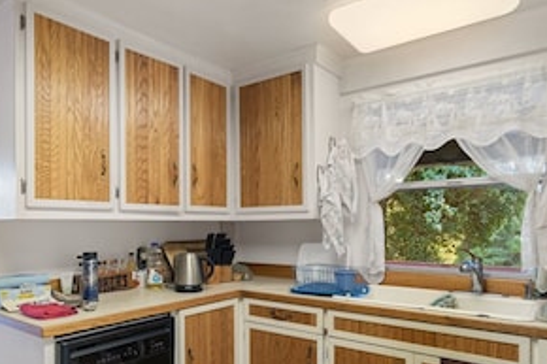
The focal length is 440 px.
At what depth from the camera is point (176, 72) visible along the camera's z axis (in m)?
2.65

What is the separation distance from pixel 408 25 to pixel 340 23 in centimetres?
32

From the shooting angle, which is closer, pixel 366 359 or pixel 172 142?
pixel 366 359

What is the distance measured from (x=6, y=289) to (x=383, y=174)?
218 centimetres

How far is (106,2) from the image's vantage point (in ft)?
6.86

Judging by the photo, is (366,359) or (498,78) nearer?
(366,359)

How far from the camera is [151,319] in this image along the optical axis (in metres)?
1.97

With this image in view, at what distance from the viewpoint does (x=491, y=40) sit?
101 inches

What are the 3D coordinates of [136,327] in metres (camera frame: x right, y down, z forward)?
(-0.64, 0.67, 1.87)

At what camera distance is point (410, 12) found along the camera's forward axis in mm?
2153

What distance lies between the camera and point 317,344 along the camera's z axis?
2.28 metres

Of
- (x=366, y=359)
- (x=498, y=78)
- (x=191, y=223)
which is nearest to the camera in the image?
(x=366, y=359)

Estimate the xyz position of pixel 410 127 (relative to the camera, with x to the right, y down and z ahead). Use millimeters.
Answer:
(749, -287, 2695)

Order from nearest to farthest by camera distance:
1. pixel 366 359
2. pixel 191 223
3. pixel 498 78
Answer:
pixel 366 359 → pixel 498 78 → pixel 191 223

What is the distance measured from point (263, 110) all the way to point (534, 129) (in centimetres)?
147

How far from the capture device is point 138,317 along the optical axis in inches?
75.3

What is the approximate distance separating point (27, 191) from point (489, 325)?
2.02 meters

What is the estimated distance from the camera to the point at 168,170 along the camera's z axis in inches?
99.4

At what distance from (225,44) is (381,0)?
37.2 inches

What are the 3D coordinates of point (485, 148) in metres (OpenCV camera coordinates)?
(1.08, -0.15, 2.51)

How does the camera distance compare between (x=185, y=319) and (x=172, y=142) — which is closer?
(x=185, y=319)

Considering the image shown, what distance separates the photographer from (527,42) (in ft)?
8.19

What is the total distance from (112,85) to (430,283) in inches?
81.3
